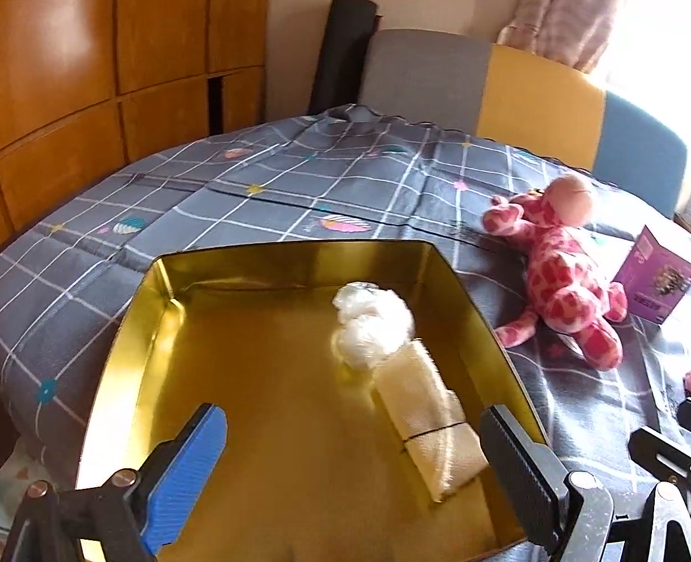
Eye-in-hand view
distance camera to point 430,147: 74.6 centimetres
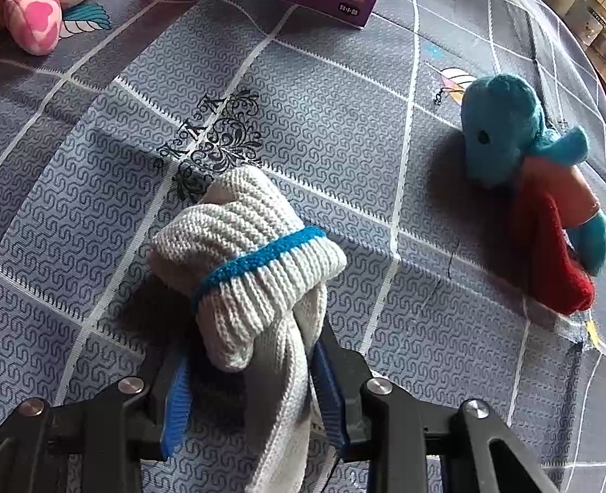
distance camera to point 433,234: 17.0 centimetres
